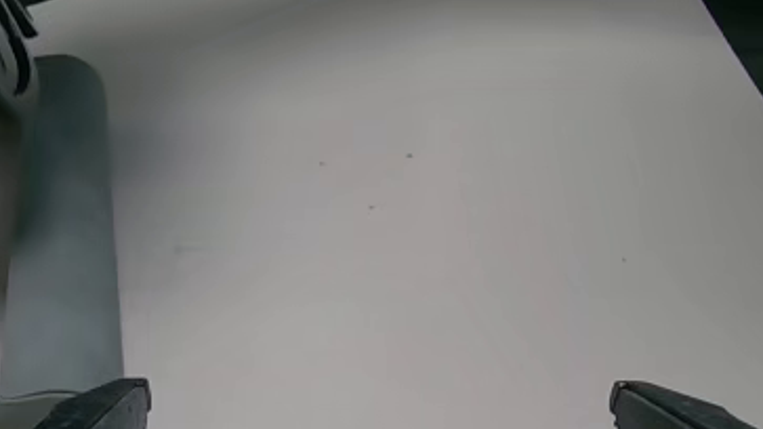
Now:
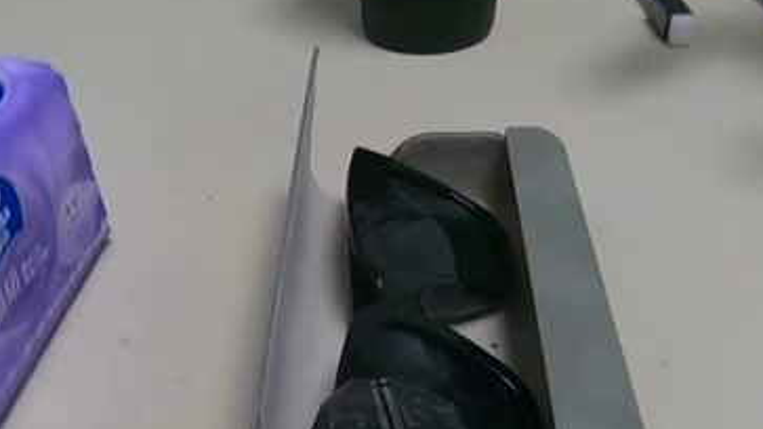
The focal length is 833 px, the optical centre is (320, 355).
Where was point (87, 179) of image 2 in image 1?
out of view
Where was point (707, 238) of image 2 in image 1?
[240, 135]
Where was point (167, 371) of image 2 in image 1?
out of view
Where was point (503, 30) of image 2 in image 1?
out of view
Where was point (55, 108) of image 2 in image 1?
out of view
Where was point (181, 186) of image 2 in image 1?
out of view
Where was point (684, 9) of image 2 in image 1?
out of view
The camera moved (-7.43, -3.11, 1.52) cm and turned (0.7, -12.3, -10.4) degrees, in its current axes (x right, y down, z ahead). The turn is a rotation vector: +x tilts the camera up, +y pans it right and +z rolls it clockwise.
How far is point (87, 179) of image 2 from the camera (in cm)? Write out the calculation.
Same point in image 1: out of view, so can't triangulate
Depth ≈ 25.4 cm
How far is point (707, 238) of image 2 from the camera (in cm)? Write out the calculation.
Same point in image 1: (240, 135)
Lens distortion: small
Corrected for the turn = (240, 135) rotated by (-0.7, 12.3, 10.4) degrees = (459, 150)
Disparity in x = 459 - 707 = -248 px
Pixels from centre = 459 - 320 = 139 px
Depth = (focal length * move right - pixels from centre * move ahead) / disparity = (833 * (-7.43) - 139 * 1.52) / (-248) = (-6189.19 - 211.28) / (-248) = -6400.47 / (-248) = 25.8 cm
